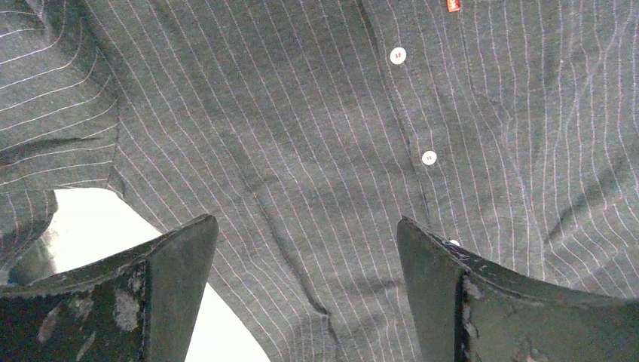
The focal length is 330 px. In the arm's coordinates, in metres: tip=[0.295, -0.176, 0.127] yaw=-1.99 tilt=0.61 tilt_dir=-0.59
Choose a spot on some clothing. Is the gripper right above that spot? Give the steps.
Clothing: at (301, 113)
Spot straight below the gripper: (295, 166)
Error right in the image: about 0.005 m
Error up in the image: about 0.040 m
Image right, in the arm's axes = (cos(yaw), sin(yaw)) = (cos(-1.99), sin(-1.99)) = (-0.407, -0.913)
Image up, in the arm's axes = (-sin(yaw), cos(yaw)) = (0.913, -0.407)
Move = error right * image right + error up * image up = 0.005 * (-0.407, -0.913) + 0.040 * (0.913, -0.407) = (0.034, -0.021) m
New position = tip + move = (0.295, -0.176) + (0.034, -0.021) = (0.329, -0.197) m
Length of the move = sqrt(0.034^2 + (-0.021)^2) = 0.040 m
Lined up (within 0.02 m)? 0.040 >= 0.02, so no
